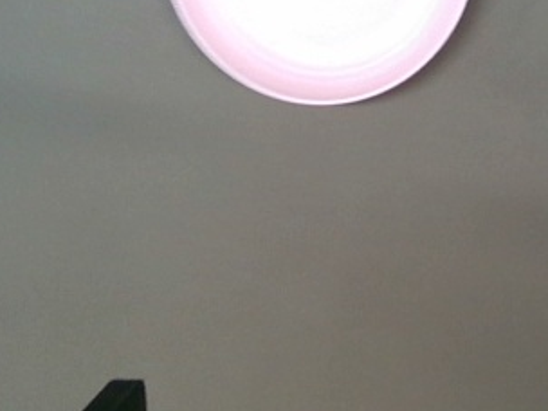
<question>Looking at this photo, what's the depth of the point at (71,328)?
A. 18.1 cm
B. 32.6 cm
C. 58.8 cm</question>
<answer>C</answer>
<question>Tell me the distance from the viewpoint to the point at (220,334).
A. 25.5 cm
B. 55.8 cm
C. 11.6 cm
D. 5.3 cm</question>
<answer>B</answer>
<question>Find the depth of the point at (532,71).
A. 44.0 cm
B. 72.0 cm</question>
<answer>A</answer>
